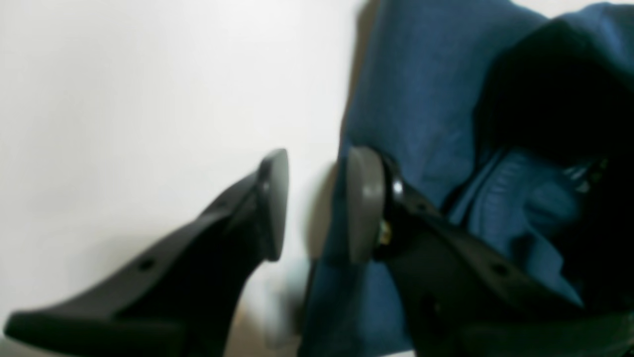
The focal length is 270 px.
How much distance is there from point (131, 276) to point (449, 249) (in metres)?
0.07

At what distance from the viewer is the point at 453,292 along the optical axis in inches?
2.57

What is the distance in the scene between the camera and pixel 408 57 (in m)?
0.12

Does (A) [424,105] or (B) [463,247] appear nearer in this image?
(B) [463,247]

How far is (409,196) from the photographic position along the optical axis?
0.293ft

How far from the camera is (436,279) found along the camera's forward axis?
0.07 meters

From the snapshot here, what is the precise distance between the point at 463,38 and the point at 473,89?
23mm

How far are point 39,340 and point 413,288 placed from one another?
0.273 ft

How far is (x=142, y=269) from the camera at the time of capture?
5.8 centimetres

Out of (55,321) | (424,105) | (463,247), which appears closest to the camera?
(55,321)

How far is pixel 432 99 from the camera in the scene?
0.12 metres

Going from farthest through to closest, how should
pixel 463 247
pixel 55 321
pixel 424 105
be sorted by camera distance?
pixel 424 105 > pixel 463 247 > pixel 55 321

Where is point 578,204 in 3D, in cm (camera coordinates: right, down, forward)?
(15.7, 1.4, 16.2)

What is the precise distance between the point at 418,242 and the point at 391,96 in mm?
67

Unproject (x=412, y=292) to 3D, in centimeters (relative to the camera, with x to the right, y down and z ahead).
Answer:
(2.8, 3.4, 8.3)

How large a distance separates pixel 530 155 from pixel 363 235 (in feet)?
0.35

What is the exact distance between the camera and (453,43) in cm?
12.2

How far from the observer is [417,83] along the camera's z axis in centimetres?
12.0

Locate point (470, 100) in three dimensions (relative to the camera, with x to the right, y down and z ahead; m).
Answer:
(0.070, -0.038, 0.127)

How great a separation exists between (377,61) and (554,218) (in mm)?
149

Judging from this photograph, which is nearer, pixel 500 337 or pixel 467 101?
pixel 500 337

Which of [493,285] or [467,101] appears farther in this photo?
[467,101]

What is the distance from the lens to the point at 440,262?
7.0 centimetres
